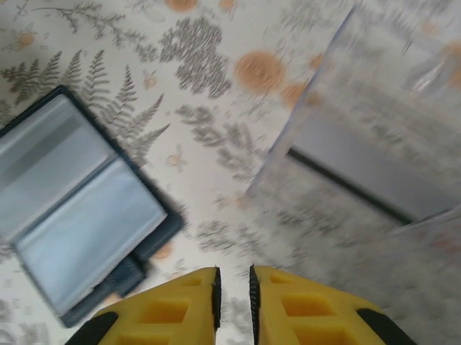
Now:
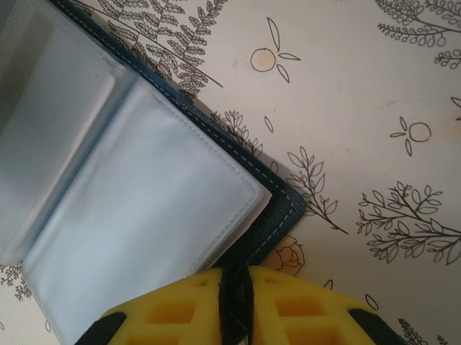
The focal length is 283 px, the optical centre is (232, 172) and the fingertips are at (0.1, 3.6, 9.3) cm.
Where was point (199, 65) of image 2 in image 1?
[144, 156]
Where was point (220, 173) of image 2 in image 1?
[147, 203]
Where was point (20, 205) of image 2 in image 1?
[31, 206]
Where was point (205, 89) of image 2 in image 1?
[145, 166]
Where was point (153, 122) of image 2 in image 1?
[121, 179]
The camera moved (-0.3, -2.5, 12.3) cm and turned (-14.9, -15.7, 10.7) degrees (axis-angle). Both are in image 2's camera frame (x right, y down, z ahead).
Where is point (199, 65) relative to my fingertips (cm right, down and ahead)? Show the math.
Same point in image 1: (144, 156)
Lens distortion: small, but there's too little parallax to triangulate reliably
Depth ≈ 10.0 cm
Right of the camera = (x − centre x) × depth / focal length = (199 − 232) × 10.0 / 283 = -1.2 cm
Down from the camera = (y − centre y) × depth / focal length = (65 − 172) × 10.0 / 283 = -3.8 cm
Offset = (right, down, depth) − fingertips = (-1.2, -3.8, 10.0) − (0.1, 3.6, 9.3) = (-1.3, -7.4, 0.7) cm
Between the fingers? no
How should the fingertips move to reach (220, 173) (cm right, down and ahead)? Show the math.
Same point in image 1: (147, 203)
Lens distortion: small
With the camera's turn undone = (147, 203) rotated by (14.9, 15.7, -10.7) degrees = (227, 137)
Disparity in y = 137 − 173 = -36 px
Pixels from centre = 137 − 172 = -35 px
Depth = (focal length × move down − pixels from centre × move ahead) / disparity = (283 × (-2.5) − (-35) × 12.3) / (-36) = (-707.5 − (-430.5)) / (-36) = -277 / (-36) = 7.7 cm
Right of the camera = (x − centre x) × depth / focal length = (220 − 232) × 7.7 / 283 = -0.3 cm
Down from the camera = (y − centre y) × depth / focal length = (173 − 172) × 7.7 / 283 = 0.0 cm
Offset = (right, down, depth) − fingertips = (-0.3, 0.0, 7.7) − (0.1, 3.6, 9.3) = (-0.4, -3.6, -1.6) cm
Between the fingers? no
